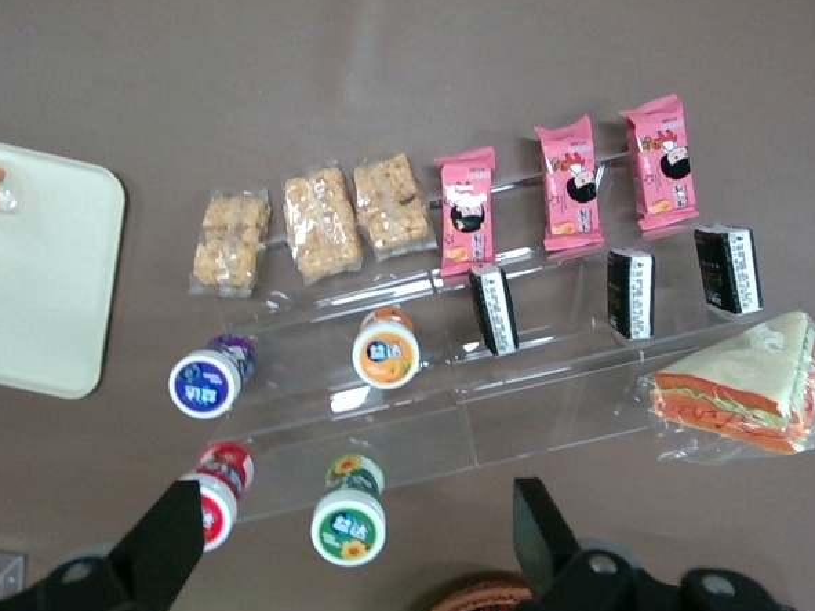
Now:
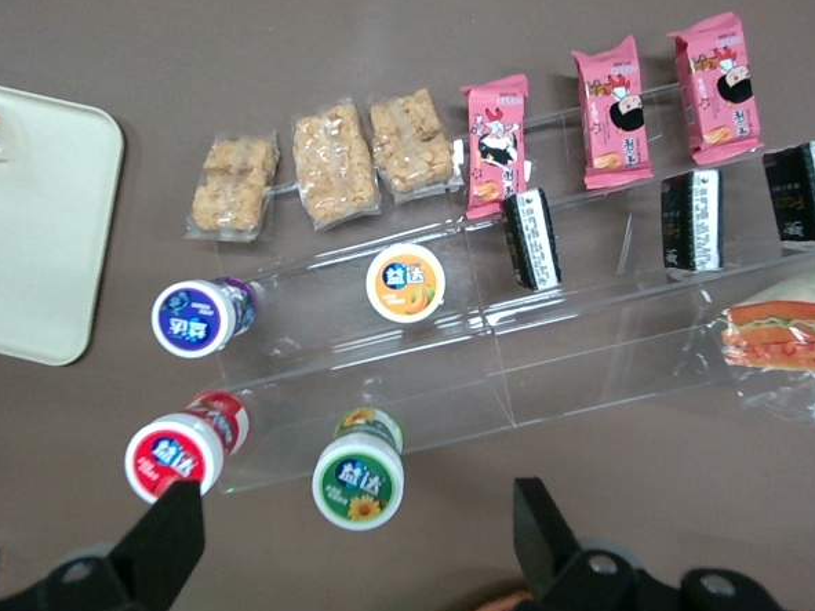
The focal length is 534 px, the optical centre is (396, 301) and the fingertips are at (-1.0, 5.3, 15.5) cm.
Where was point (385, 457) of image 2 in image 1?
[370, 510]
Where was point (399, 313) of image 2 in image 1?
[381, 382]
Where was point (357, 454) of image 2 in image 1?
[347, 508]
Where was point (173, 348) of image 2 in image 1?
[188, 410]
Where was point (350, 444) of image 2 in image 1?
[342, 500]
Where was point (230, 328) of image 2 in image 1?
[236, 390]
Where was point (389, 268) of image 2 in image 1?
[372, 344]
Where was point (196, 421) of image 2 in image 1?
[214, 481]
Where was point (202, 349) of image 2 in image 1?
[213, 411]
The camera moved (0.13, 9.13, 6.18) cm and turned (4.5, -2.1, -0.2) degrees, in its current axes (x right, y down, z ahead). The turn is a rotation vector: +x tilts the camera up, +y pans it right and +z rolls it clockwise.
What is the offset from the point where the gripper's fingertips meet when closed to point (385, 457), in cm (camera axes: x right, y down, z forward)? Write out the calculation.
In image 1: (370, 510)
Lens distortion: small
Without the rotation = (370, 510) rotated by (-4.5, 2.1, 0.2) degrees = (388, 560)
Disparity in y = 560 - 457 = 103 px
Pixels from centre = 560 - 301 = 259 px
Depth = (focal length · move down - pixels from centre · move ahead) / disparity = (534 · 9.13 - 259 · 6.18) / 103 = (4875.42 - 1600.62) / 103 = 3274.8 / 103 = 31.8 cm
Right of the camera = (x - centre x) · depth / focal length = (385 - 396) · 31.8 / 534 = -0.7 cm
Down from the camera = (y - centre y) · depth / focal length = (457 - 301) · 31.8 / 534 = 9.3 cm
Offset = (right, down, depth) - fingertips = (-0.7, 9.3, 31.8) - (-1.0, 5.3, 15.5) = (0.3, 4.0, 16.3) cm
Would closing now pinch that exact spot? no
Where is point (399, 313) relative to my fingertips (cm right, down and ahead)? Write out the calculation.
In image 1: (381, 382)
Lens distortion: small
Without the rotation = (381, 382) rotated by (-4.5, 2.1, 0.2) degrees = (400, 425)
Disparity in y = 425 - 313 = 112 px
Pixels from centre = 425 - 301 = 124 px
Depth = (focal length · move down - pixels from centre · move ahead) / disparity = (534 · 9.13 - 124 · 6.18) / 112 = (4875.42 - 766.32) / 112 = 4109.1 / 112 = 36.7 cm
Right of the camera = (x - centre x) · depth / focal length = (399 - 396) · 36.7 / 534 = 0.2 cm
Down from the camera = (y - centre y) · depth / focal length = (313 - 301) · 36.7 / 534 = 0.8 cm
Offset = (right, down, depth) - fingertips = (0.2, 0.8, 36.7) - (-1.0, 5.3, 15.5) = (1.2, -4.5, 21.2) cm
Would closing now pinch that exact spot? no
